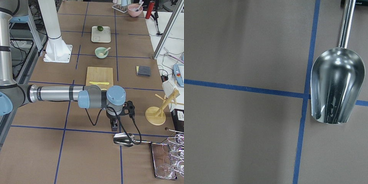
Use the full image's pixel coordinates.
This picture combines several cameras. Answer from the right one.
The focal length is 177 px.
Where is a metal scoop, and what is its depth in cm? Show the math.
Location: (337, 90)
Edges: (333, 124), (342, 15)
Size in pixels = √((342 − 333)² + (124 − 15)²) = 109 px
True size ≈ 20.4 cm
Depth = focal length × true size / size in pixels = 177 × 20.4 / 109 = 33.1 cm
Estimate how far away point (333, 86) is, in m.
0.33
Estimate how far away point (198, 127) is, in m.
0.38
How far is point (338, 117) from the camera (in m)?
0.34
